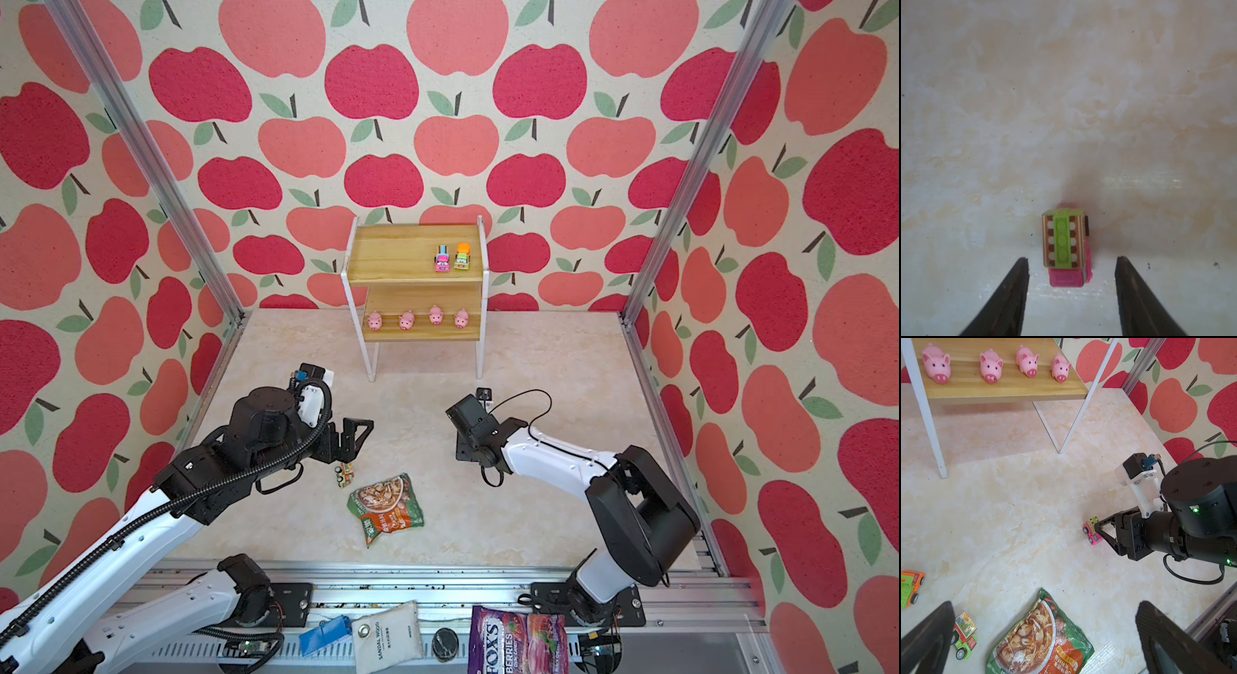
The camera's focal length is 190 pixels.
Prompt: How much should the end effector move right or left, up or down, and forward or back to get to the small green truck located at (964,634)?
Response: 4.4 in to the left, 7.1 in down, 3.7 in forward

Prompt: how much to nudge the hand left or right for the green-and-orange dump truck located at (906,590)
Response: 7.5 in to the left

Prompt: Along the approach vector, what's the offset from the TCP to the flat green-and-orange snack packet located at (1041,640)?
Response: 4.2 in

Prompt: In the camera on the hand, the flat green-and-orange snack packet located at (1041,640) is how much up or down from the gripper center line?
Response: 8.6 in down

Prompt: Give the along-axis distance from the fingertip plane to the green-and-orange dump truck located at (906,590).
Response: 4.8 in

